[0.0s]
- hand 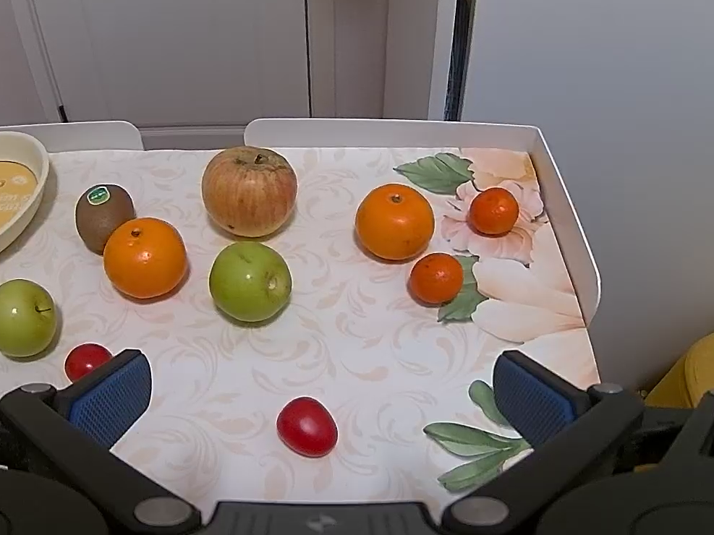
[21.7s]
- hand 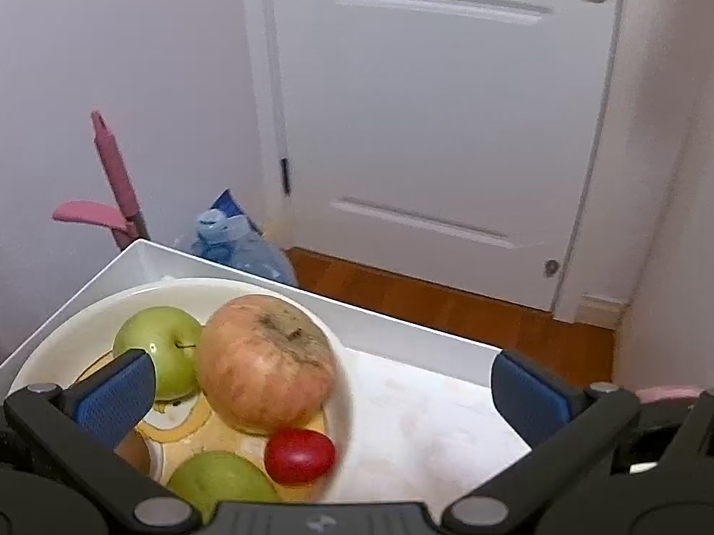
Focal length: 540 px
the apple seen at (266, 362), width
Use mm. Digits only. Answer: 71
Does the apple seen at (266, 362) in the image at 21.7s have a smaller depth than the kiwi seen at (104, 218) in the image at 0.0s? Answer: yes
